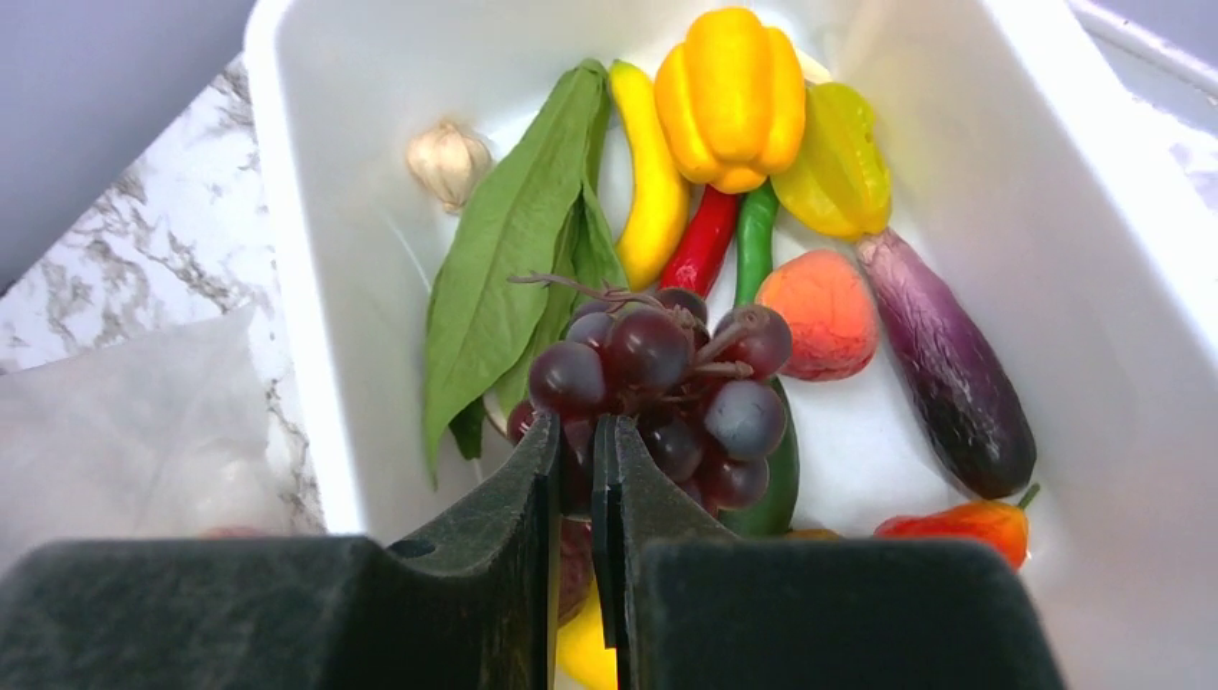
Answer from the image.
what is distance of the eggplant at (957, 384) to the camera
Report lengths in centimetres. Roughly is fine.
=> 29 cm
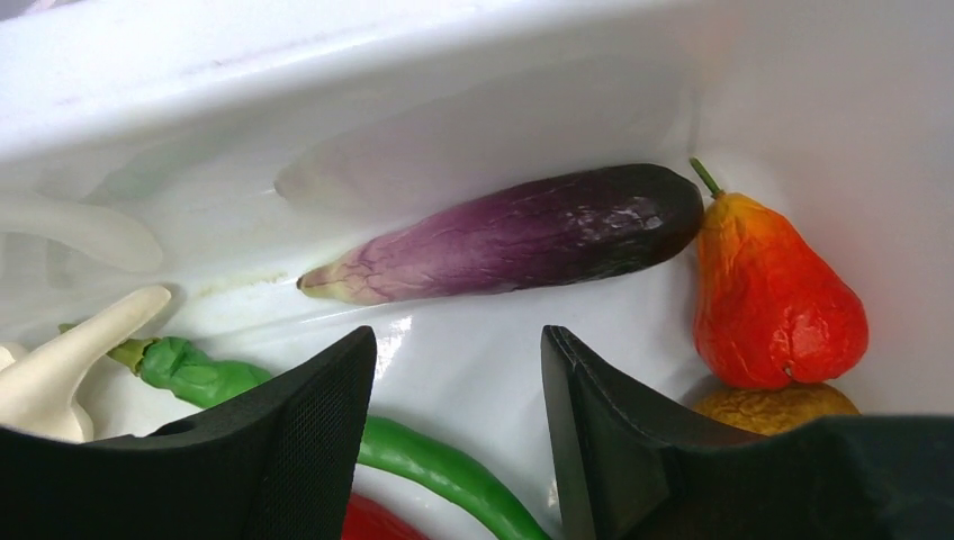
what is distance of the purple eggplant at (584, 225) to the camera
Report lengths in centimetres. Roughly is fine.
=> 18 cm
